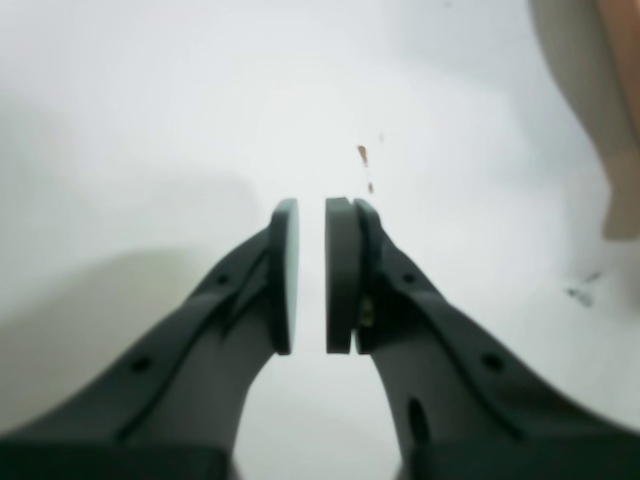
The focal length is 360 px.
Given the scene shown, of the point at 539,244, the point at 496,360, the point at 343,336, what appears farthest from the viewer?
the point at 539,244

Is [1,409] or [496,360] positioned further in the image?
[1,409]

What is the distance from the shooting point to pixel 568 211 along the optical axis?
168 mm

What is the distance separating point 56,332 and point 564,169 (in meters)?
0.27

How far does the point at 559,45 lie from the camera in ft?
0.54

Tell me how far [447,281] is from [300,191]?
0.08 meters

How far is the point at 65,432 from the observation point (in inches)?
1.92

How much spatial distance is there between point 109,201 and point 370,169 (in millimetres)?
134

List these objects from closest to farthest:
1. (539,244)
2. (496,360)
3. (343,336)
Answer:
(496,360) → (343,336) → (539,244)

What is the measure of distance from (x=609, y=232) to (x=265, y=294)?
0.552ft

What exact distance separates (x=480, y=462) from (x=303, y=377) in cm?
15.6

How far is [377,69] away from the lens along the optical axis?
17.1cm

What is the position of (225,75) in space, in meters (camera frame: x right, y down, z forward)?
(-0.046, -0.080, 0.178)

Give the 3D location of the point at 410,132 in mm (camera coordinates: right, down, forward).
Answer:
(43, -51, 171)

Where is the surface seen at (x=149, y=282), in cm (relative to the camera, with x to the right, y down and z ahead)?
(-8.9, 2.2, 18.9)

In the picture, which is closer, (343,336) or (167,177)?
(343,336)

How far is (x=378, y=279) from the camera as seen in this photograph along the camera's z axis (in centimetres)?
8.9

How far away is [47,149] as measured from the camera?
0.619 feet

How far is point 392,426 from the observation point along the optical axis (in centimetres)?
18.2

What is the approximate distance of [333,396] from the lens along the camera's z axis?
0.605 feet

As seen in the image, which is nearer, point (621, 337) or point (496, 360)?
point (496, 360)

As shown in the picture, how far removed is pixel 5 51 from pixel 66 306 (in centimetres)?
13.7

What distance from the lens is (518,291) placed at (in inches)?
6.79
